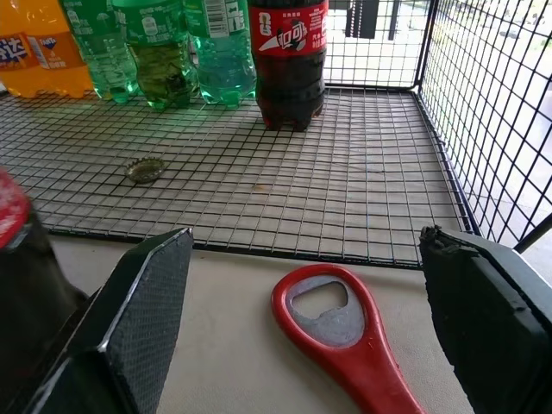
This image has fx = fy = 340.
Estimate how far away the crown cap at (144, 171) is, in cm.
25.9
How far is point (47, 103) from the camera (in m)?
0.38
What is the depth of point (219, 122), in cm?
32.3
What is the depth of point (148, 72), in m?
0.32
